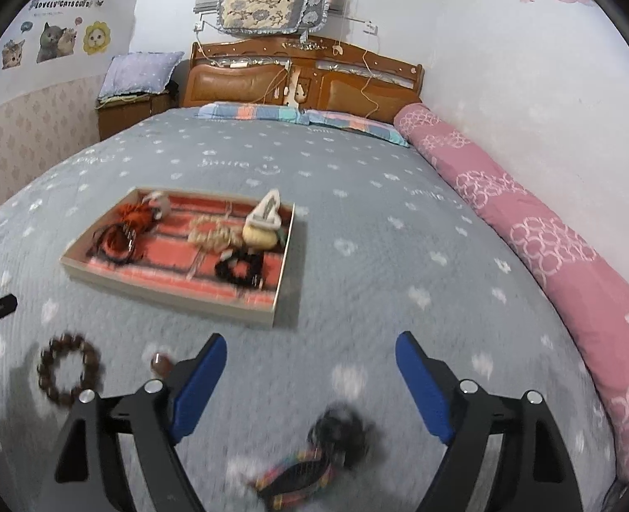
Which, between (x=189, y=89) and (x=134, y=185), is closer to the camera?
(x=134, y=185)

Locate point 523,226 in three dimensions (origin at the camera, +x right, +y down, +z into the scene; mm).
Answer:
(555, -82, 514)

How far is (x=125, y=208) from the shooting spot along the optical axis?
13.82 inches

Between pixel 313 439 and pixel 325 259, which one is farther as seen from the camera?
pixel 325 259

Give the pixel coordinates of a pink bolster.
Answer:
(539, 239)

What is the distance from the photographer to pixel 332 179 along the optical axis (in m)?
0.671

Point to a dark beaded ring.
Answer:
(238,268)

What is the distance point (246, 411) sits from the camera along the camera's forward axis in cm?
19.6

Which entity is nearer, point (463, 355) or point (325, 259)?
point (463, 355)

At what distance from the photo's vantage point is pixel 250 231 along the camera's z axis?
0.362 m

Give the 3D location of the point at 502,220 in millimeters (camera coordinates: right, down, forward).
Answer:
(542, -106, 591)

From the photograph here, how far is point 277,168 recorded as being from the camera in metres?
0.680

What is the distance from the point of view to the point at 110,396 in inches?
6.40

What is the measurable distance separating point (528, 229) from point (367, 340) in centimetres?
56.7

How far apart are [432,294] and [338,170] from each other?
507 mm

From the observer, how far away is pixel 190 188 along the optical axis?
19.86 inches

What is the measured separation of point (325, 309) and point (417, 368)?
8.82 inches

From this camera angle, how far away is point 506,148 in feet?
2.633

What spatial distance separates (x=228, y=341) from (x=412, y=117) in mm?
1639

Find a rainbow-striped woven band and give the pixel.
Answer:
(307,457)
